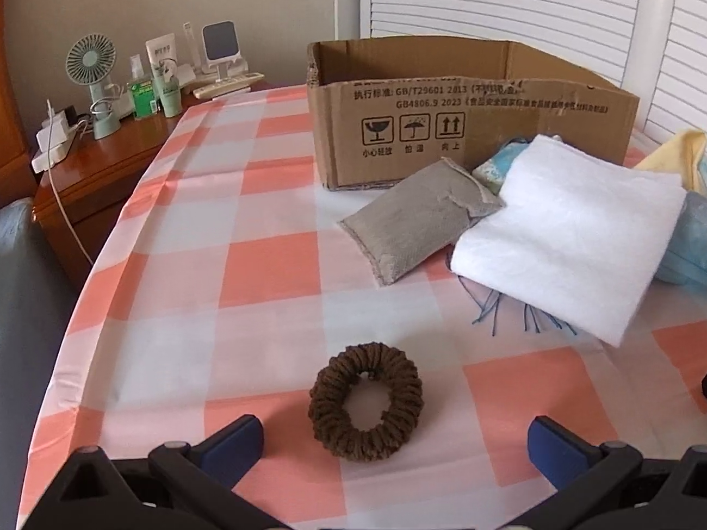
Measured in 3D, the distance from the white cloth at 577,241 to the cardboard box at 393,104 is 142 mm.
For the wooden nightstand versus the white cloth, closer to the camera is the white cloth.
The estimated width of the brown scrunchie is 41 mm.
Of the cardboard box and the brown scrunchie, nearest the camera position is the brown scrunchie.
